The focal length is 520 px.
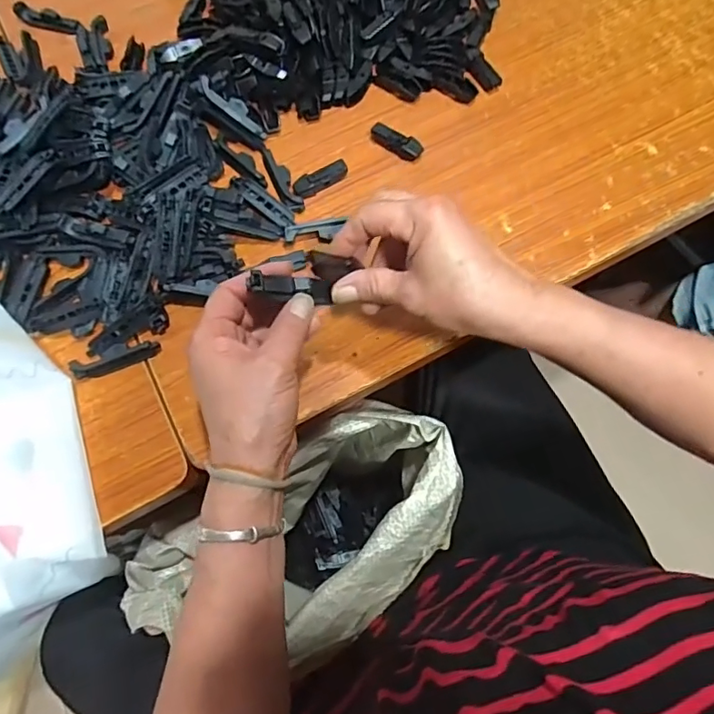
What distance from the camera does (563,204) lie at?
18.33 inches

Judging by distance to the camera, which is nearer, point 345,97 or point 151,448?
point 151,448

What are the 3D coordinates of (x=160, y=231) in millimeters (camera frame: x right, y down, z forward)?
(-165, -105, 431)

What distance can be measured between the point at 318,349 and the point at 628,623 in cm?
28.6

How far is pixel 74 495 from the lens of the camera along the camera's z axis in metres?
0.41

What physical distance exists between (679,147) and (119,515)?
1.908 feet

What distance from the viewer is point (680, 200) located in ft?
1.50

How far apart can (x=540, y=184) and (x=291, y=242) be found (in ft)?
0.77

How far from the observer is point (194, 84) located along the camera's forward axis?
489mm

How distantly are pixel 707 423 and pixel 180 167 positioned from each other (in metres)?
0.44

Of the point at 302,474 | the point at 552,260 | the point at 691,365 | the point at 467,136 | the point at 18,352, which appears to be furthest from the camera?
the point at 302,474

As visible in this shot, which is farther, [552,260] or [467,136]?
[467,136]

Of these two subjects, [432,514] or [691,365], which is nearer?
[691,365]

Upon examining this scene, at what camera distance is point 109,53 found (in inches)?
21.24

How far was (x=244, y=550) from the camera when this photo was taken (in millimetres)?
296

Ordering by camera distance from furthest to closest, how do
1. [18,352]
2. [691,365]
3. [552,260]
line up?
1. [552,260]
2. [18,352]
3. [691,365]

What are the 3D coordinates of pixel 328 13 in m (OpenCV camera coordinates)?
(-0.028, -0.334, 0.500)

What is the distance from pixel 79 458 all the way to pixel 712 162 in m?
0.60

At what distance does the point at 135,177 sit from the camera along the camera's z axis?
0.47 meters

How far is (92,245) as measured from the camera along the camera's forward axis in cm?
45.2

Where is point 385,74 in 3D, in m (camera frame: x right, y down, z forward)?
(0.028, -0.279, 0.509)

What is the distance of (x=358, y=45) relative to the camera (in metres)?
0.51

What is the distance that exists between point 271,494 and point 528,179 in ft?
1.19
